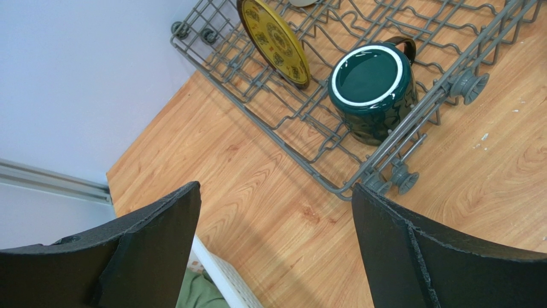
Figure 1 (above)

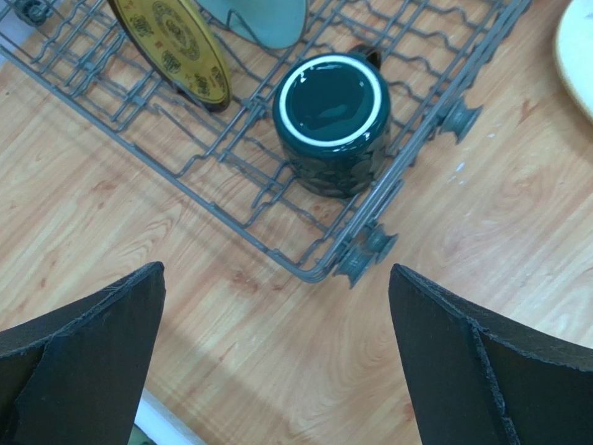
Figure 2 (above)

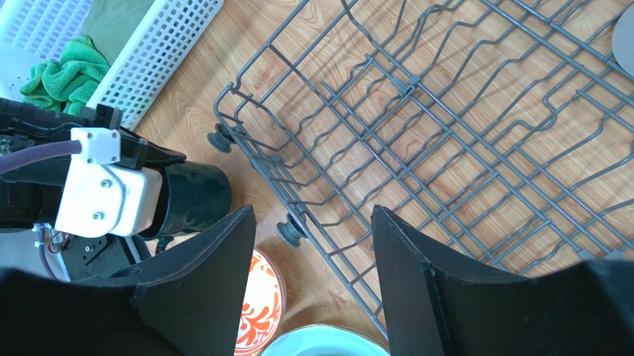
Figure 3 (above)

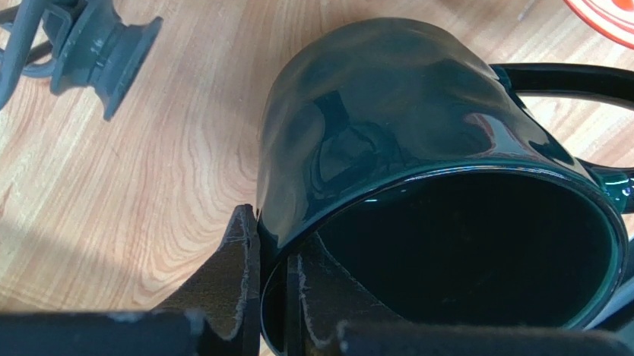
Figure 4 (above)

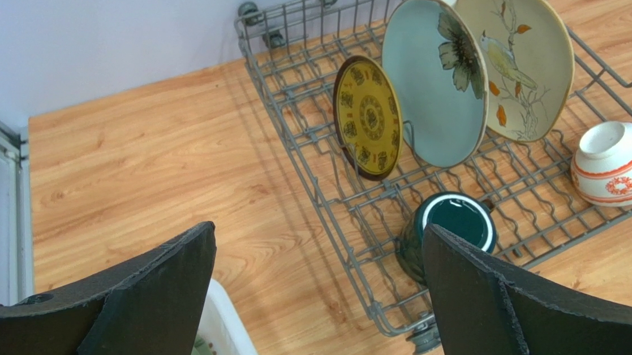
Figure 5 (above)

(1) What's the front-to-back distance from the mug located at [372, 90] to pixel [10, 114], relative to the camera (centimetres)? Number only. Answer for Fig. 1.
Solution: 21
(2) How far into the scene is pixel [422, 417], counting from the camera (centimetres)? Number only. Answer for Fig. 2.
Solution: 12
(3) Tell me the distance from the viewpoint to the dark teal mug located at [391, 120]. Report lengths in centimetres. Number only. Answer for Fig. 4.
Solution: 11
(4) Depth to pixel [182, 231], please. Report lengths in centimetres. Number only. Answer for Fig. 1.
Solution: 12
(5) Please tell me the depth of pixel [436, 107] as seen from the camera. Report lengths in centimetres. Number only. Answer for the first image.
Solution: 27
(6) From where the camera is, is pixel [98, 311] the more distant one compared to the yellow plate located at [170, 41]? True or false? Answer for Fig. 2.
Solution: False
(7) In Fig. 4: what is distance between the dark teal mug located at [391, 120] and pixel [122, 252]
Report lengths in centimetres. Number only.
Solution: 18
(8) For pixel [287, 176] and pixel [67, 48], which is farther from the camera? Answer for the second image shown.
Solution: pixel [67, 48]
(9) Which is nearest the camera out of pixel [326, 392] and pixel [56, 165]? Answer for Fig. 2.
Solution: pixel [326, 392]
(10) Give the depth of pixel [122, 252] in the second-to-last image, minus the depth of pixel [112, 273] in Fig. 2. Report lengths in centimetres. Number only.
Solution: -14
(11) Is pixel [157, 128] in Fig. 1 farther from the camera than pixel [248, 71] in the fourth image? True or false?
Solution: True
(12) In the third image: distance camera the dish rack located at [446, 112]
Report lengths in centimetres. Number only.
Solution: 33
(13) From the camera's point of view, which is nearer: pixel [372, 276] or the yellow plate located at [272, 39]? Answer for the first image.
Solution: pixel [372, 276]
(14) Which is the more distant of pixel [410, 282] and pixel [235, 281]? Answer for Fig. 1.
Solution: pixel [235, 281]
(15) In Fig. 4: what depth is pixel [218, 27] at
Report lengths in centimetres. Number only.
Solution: 19
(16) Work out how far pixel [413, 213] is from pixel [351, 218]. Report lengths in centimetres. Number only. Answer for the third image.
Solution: 7
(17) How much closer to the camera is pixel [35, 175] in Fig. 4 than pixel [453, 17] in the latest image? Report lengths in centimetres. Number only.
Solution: 14
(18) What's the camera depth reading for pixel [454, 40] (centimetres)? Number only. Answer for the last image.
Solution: 38
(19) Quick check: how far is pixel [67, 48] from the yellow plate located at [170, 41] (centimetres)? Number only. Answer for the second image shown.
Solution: 18
